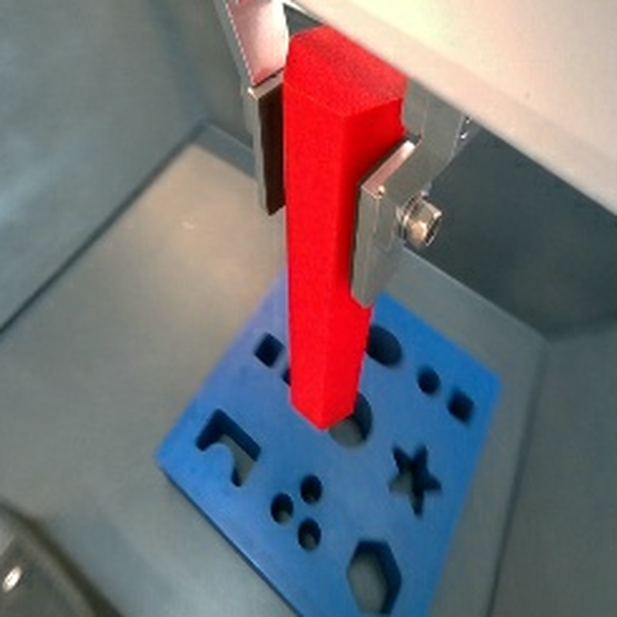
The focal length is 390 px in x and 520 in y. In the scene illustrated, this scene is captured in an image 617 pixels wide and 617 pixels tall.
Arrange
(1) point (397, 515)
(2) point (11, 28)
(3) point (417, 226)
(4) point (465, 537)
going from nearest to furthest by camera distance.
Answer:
(3) point (417, 226) < (1) point (397, 515) < (4) point (465, 537) < (2) point (11, 28)

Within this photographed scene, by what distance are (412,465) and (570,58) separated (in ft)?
1.11

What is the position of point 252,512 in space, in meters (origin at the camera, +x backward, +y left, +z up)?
(-0.310, 0.045, -0.122)

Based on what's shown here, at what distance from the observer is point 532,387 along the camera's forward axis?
42.6 cm

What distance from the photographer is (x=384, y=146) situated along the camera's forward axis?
0.12 m

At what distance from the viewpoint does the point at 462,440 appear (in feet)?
1.13

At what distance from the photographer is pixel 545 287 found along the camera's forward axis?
0.42 metres

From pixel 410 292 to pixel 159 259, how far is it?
0.30 meters

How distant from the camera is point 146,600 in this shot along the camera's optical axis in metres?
0.32

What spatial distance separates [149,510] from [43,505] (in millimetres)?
94

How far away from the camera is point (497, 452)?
0.39m

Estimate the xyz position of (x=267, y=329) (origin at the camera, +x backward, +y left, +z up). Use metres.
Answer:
(-0.380, 0.040, -0.015)

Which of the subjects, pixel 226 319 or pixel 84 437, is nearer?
pixel 84 437

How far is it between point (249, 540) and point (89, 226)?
1.146ft

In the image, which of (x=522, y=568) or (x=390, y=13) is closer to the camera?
(x=390, y=13)

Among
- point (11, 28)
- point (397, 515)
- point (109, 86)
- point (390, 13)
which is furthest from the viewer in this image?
point (109, 86)

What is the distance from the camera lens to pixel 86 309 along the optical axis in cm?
43.5

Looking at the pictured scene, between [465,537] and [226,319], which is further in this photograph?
[226,319]

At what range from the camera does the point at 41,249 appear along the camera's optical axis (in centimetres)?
43.9

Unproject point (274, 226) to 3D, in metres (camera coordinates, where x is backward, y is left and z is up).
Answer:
(-0.502, 0.043, 0.078)

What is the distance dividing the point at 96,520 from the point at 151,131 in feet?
1.20

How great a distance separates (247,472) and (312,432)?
0.07m

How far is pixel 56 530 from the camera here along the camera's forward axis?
340 mm
